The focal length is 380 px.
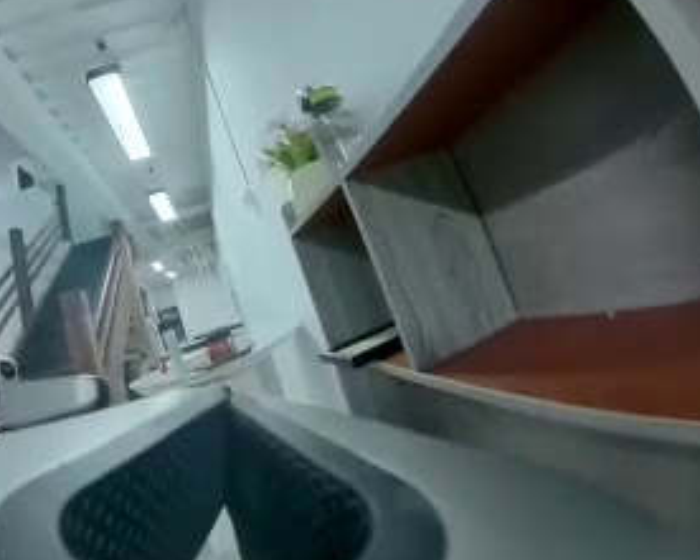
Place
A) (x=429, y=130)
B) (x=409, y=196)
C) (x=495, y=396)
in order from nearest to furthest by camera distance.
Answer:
(x=495, y=396) → (x=429, y=130) → (x=409, y=196)

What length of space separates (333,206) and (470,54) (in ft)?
1.081

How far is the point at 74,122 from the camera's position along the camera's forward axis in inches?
82.25

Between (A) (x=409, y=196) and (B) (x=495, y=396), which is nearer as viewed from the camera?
(B) (x=495, y=396)

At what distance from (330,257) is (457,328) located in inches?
12.86

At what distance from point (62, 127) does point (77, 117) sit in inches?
5.92

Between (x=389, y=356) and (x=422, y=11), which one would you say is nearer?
(x=422, y=11)

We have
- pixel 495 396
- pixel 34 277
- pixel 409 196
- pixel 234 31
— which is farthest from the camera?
pixel 34 277

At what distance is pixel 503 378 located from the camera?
0.297 meters

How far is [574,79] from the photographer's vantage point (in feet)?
0.836

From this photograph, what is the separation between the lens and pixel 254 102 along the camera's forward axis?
3.452ft

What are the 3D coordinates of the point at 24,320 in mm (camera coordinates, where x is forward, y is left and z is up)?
(3270, 3455, -651)

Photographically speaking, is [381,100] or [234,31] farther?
[234,31]

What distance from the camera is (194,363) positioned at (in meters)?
0.974

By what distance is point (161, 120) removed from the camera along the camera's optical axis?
258.1cm

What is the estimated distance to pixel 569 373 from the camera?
25.8cm

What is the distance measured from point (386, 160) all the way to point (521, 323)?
0.701 feet

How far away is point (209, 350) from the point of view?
100.3 cm

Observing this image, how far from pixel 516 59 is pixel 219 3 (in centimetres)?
119.7

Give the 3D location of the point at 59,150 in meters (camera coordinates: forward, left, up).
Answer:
(2.073, 2.035, 0.851)

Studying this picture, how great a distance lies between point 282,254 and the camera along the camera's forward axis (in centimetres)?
138.0

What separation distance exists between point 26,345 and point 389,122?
4.367m

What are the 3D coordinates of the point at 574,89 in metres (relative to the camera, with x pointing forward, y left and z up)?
(0.259, -0.175, 0.129)
